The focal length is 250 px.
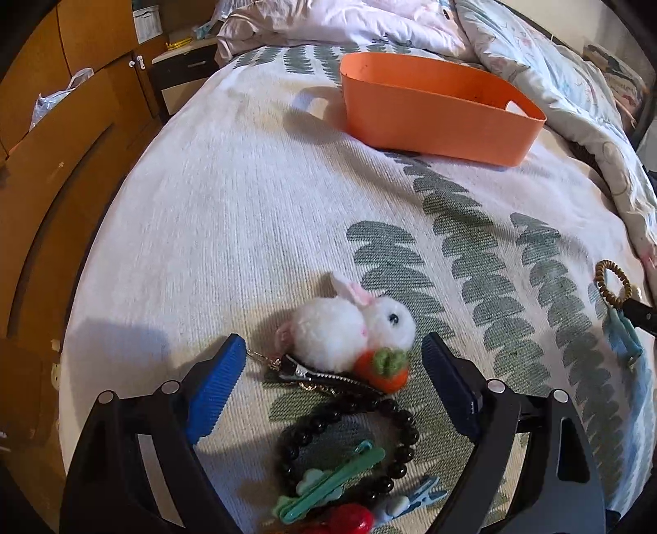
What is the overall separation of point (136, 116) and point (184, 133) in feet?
3.690

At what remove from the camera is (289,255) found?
0.468 feet

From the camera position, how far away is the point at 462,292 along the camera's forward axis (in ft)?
0.465

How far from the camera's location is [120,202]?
0.588 feet

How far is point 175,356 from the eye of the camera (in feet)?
0.349

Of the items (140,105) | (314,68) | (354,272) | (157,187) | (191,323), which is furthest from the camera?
(140,105)

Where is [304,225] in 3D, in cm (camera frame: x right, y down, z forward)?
(-1.5, -2.6, 15.4)

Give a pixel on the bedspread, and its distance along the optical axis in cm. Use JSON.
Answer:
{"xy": [246, 214], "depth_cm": 15.4}

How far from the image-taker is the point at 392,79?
0.770ft

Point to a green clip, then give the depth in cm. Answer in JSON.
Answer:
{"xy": [329, 485], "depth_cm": 8.0}

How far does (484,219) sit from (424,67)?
215mm

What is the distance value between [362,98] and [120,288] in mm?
222

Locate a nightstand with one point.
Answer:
(185, 70)

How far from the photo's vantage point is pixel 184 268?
13.2cm

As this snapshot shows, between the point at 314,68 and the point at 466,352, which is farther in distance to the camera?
the point at 314,68

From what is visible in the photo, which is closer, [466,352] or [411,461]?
[411,461]

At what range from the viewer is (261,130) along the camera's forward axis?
8.03 inches

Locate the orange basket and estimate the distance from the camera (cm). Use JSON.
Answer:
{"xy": [435, 119], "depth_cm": 16.1}

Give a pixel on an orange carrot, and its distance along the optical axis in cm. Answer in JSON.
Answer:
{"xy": [393, 376], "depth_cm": 8.6}

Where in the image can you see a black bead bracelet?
(349,444)

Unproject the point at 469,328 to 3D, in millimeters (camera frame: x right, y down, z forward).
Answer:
(82, 35, 129)

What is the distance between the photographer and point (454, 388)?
0.243ft

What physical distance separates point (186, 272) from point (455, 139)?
22.4cm
